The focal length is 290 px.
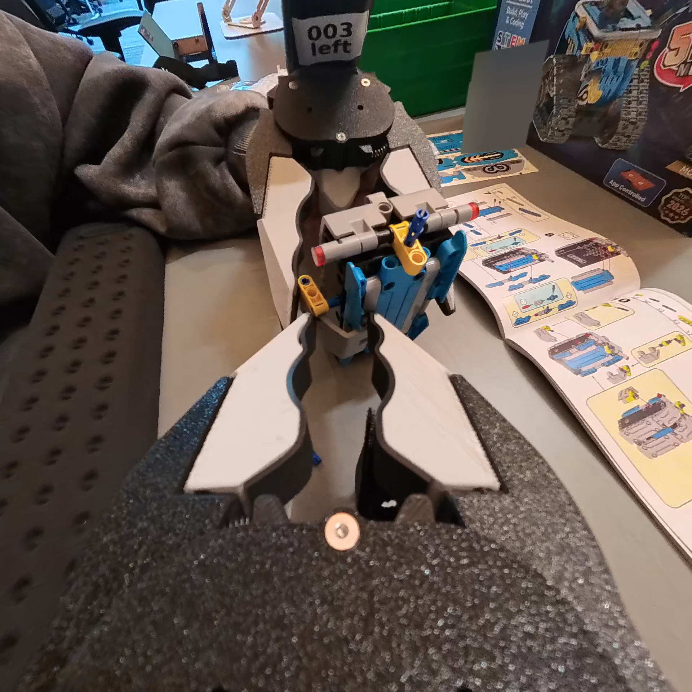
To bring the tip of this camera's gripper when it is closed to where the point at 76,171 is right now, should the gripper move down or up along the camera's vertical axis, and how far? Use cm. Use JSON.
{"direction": "up", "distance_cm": 15.2}

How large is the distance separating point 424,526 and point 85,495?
0.651 ft

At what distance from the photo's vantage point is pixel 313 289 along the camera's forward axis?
148 millimetres

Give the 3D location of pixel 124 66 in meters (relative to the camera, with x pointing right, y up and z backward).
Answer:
(-0.206, 0.259, -0.269)

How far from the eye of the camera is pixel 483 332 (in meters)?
0.23

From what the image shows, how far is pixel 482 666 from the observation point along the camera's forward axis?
38 millimetres

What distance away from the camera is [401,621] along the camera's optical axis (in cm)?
4.1

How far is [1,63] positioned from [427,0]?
604mm

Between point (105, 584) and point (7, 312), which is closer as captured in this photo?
point (105, 584)

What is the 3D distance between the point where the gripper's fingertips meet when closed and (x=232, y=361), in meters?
0.12

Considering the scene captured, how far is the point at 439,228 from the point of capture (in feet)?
0.43

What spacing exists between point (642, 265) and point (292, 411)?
0.34 meters

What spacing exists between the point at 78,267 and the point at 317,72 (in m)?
0.27

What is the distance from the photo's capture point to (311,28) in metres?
0.15

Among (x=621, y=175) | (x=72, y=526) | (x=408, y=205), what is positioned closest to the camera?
(x=408, y=205)

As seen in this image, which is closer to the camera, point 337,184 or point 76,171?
point 337,184

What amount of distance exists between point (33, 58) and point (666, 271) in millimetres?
565

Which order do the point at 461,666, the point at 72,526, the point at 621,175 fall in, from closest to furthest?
1. the point at 461,666
2. the point at 72,526
3. the point at 621,175

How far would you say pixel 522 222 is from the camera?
285 millimetres

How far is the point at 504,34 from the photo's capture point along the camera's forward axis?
1.145 ft

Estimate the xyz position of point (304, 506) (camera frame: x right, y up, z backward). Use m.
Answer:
(-0.024, -0.094, -0.170)

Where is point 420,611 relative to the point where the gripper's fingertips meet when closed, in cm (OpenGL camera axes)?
(1.2, -5.4, 11.0)

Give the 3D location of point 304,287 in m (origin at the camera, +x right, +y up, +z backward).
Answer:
(-0.021, 0.030, -0.148)

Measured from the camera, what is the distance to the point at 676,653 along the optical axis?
0.422 feet

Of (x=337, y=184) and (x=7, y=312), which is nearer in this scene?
(x=337, y=184)

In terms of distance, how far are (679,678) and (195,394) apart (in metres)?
0.29

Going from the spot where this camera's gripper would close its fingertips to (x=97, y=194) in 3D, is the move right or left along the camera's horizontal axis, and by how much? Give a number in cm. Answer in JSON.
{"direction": "left", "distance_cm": 24.5}
